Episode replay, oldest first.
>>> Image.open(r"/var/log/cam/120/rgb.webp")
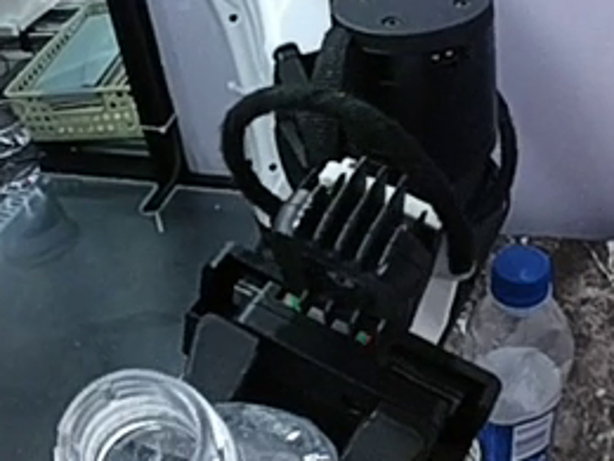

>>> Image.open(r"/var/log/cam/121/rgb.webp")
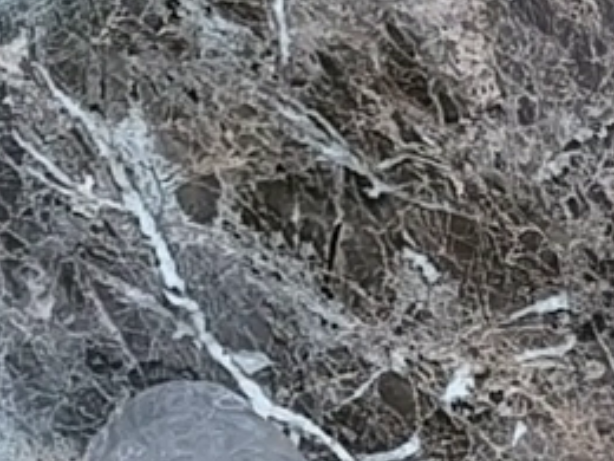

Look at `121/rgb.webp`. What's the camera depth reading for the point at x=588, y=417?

about 29.3cm

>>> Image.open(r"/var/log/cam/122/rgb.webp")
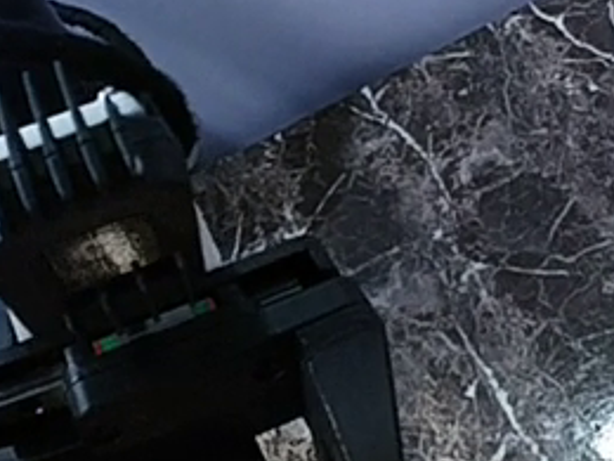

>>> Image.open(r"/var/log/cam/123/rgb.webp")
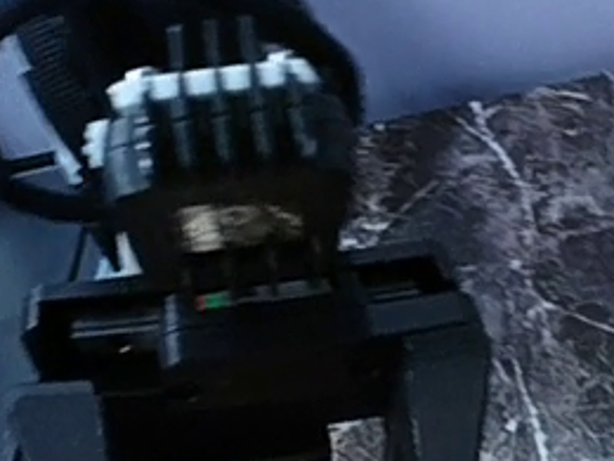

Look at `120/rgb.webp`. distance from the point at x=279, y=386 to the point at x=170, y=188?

about 69.0cm

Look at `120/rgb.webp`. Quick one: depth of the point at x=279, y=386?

about 24.9cm

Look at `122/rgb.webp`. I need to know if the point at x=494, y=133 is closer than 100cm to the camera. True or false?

true

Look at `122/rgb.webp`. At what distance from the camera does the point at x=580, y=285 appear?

about 47.7cm

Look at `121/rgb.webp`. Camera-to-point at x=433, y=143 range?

about 28.3cm

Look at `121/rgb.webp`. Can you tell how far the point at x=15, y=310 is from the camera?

about 27.4cm

